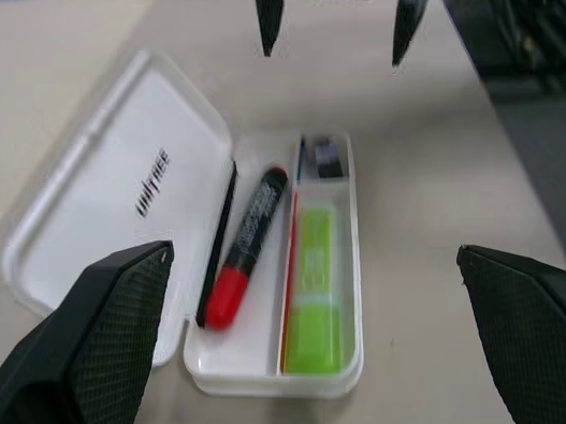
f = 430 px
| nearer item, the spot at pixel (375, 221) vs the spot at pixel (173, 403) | the spot at pixel (173, 403) |
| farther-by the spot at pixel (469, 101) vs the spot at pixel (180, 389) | 13.9 centimeters |
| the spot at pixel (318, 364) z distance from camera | 20.4 centimeters |
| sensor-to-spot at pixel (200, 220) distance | 25.9 centimeters |
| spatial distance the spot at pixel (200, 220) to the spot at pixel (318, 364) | 11.1 centimeters |
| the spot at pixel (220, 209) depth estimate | 28.0 centimeters |
